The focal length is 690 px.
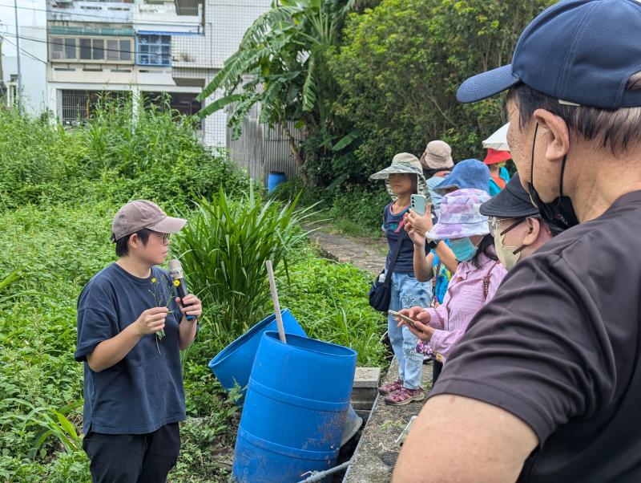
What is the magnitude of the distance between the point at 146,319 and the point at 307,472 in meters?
1.59

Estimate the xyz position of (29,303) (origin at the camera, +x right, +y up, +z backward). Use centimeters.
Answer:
(-256, -55, -605)

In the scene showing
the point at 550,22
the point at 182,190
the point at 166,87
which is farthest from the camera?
the point at 166,87

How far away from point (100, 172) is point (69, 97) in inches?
1256

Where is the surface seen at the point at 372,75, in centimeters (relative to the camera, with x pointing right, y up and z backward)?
(94, 297, -1228)

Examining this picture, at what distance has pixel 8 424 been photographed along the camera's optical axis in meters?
4.32

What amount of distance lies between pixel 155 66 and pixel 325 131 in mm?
28620

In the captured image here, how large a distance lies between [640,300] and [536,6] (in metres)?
9.49

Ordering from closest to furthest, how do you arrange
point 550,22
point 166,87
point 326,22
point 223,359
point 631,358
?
point 631,358 < point 550,22 < point 223,359 < point 326,22 < point 166,87

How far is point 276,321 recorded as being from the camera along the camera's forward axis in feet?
14.7

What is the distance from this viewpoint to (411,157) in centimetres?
520

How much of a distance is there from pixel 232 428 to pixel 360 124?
988 centimetres

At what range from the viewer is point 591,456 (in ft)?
3.05

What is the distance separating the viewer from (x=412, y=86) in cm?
1166

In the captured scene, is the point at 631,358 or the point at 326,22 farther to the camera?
the point at 326,22

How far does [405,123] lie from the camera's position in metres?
12.3

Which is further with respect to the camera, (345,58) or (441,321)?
(345,58)

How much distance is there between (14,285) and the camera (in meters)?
6.52

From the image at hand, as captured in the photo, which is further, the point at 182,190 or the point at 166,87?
the point at 166,87

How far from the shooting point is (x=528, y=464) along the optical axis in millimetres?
924

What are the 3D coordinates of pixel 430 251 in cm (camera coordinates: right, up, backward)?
(73, -7, -457)

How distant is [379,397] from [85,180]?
9082 millimetres

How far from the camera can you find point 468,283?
10.7 ft
